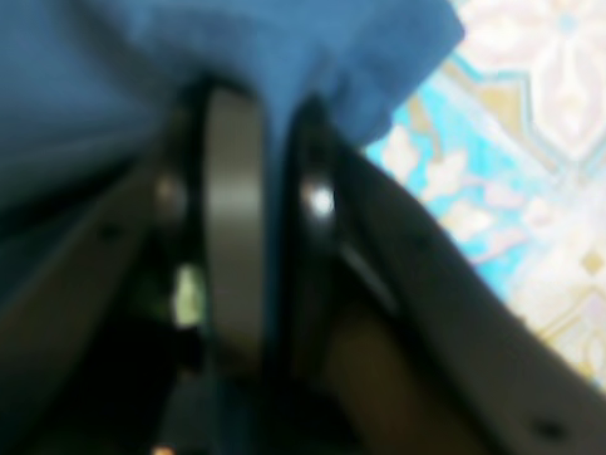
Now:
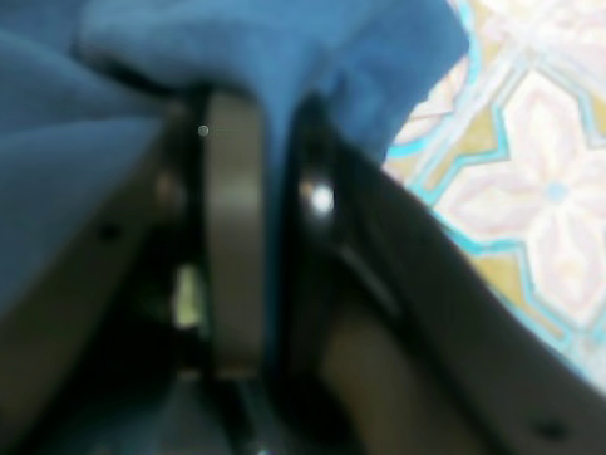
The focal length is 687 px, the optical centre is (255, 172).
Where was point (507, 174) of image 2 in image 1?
[518, 2]
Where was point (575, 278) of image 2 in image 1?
[575, 113]
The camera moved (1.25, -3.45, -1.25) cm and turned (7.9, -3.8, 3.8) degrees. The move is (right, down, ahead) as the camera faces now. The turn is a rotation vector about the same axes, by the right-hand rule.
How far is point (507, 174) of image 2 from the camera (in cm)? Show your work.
In image 1: (518, 2)
Lens distortion: small
With the camera's turn undone = (518, 2) rotated by (-7.9, 3.8, -3.8) degrees = (555, 78)
Disparity in y = 78 - 174 = -96 px
Pixels from centre = 78 - 172 = -94 px
Depth = (focal length * move down - pixels from centre * move ahead) / disparity = (687 * (-3.45) - (-94) * (-1.25)) / (-96) = (-2370.15 - 117.5) / (-96) = -2487.65 / (-96) = 25.9 cm
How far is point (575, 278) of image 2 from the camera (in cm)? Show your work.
In image 1: (575, 113)
Lens distortion: small
With the camera's turn undone = (575, 113) rotated by (-7.9, 3.8, -3.8) degrees = (629, 184)
Disparity in y = 184 - 278 = -94 px
Pixels from centre = 184 - 172 = 12 px
Depth = (focal length * move down - pixels from centre * move ahead) / disparity = (687 * (-3.45) - 12 * (-1.25)) / (-94) = (-2370.15 - (-15)) / (-94) = -2355.15 / (-94) = 25.1 cm
